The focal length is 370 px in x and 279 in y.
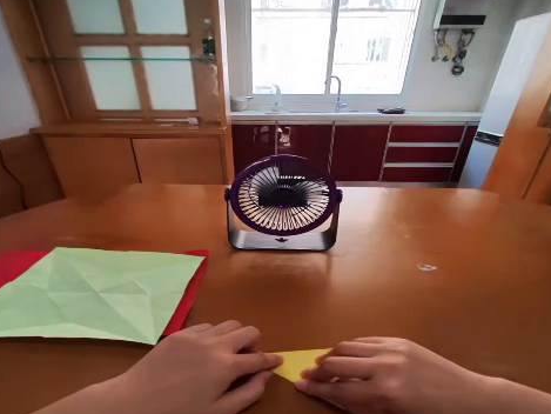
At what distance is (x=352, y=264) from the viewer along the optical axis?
23.24 inches

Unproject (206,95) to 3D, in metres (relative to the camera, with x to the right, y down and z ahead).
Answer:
(-0.334, -0.691, 1.945)

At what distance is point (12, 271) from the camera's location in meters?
0.479

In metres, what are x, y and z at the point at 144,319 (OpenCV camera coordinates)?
(-0.135, 0.153, 0.362)

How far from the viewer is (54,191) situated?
6.309ft

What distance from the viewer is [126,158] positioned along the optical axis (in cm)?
180.3

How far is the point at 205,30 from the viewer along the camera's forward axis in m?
1.746

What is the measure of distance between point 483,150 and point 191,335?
9.192 feet

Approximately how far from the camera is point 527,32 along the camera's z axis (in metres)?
2.656

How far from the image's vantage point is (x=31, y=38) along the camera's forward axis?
1.782 m

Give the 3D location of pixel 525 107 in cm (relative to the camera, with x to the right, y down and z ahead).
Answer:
(118.6, -61.1, 192.6)

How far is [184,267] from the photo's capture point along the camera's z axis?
47.8 centimetres

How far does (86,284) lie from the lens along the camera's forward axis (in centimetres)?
44.0
